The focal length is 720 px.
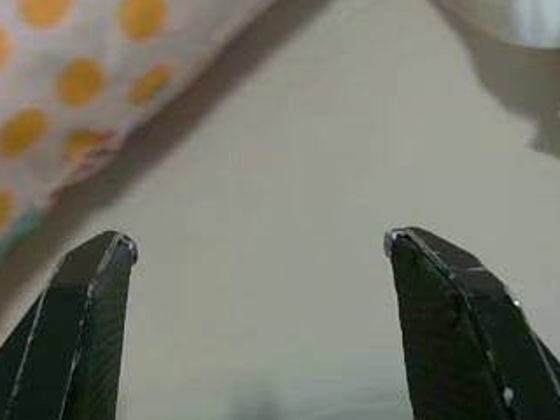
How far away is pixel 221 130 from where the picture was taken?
290 millimetres

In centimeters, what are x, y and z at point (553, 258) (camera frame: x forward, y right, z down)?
(26.3, 9.6, 1.7)

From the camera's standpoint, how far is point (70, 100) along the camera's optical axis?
20.0cm

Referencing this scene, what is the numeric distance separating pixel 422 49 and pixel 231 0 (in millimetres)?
112

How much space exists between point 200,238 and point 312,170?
5.2 cm

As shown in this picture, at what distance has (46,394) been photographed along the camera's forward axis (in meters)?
0.07

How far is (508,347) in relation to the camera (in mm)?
82

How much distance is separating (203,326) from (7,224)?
0.08 meters

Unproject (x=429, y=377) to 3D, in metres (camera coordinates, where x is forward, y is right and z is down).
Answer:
(0.097, 0.019, 0.022)

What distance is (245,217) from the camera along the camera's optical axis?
0.27 meters

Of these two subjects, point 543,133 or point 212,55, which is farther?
point 543,133

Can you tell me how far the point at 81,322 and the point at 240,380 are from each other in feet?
0.55

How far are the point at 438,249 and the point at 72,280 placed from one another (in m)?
0.05

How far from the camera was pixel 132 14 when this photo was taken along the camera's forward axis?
0.20m

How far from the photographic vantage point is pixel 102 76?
0.20 metres

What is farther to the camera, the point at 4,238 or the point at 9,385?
the point at 4,238

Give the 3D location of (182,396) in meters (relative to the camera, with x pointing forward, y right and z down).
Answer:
(0.240, -0.033, 0.063)

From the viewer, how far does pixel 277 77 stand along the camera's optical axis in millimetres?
303

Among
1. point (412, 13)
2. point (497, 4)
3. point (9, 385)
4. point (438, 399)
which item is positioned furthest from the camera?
point (412, 13)

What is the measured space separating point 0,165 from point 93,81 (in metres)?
0.04

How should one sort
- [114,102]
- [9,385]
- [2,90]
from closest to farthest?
1. [9,385]
2. [2,90]
3. [114,102]

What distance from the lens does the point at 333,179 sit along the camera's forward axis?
0.917 feet

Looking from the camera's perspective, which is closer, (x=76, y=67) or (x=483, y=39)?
(x=76, y=67)
